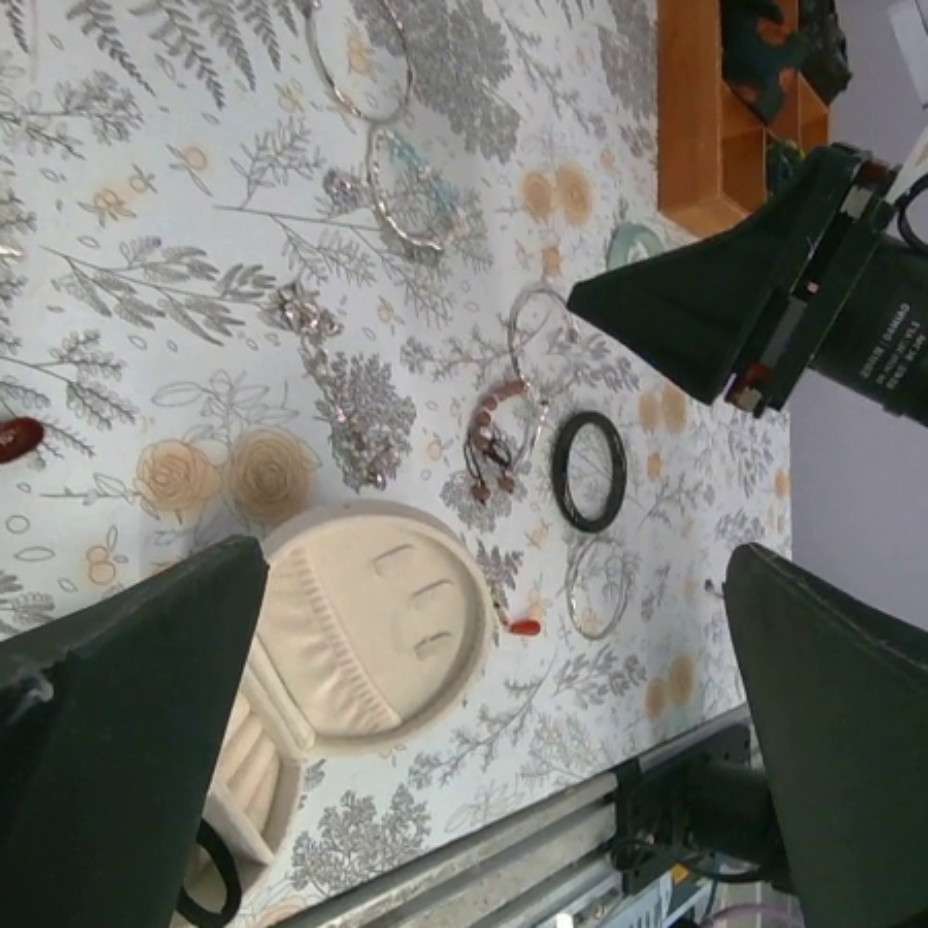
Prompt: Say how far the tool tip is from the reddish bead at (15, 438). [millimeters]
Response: about 181 millimeters

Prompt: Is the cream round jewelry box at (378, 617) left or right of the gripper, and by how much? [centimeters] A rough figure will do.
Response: left: 4 centimeters

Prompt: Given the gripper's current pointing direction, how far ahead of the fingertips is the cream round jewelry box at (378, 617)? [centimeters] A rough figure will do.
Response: about 7 centimeters

